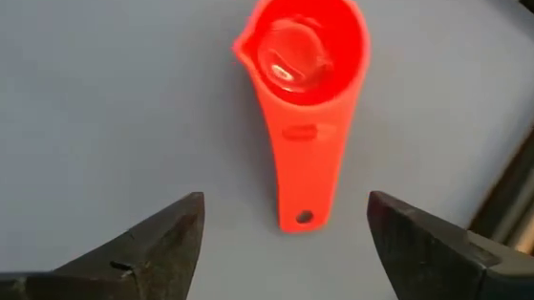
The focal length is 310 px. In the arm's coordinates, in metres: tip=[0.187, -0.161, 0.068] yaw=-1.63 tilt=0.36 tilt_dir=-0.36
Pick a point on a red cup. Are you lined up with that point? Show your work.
Red cup: at (303, 41)
Going straight down, the gripper lands at: (265, 185)
Error right in the picture: about 0.018 m
Error up in the picture: about 0.085 m
Picture right, in the arm's axes = (cos(yaw), sin(yaw)) = (cos(-1.63), sin(-1.63)) = (-0.059, -0.998)
Picture up, in the arm's axes = (-sin(yaw), cos(yaw)) = (0.998, -0.059)
Move = error right * picture right + error up * picture up = 0.018 * (-0.059, -0.998) + 0.085 * (0.998, -0.059) = (0.084, -0.023) m
New position = tip + move = (0.187, -0.161) + (0.084, -0.023) = (0.271, -0.184) m
Distance to move = sqrt(0.084^2 + (-0.023)^2) = 0.087 m
Lined up (within 0.02 m)? 0.087 >= 0.02, so no
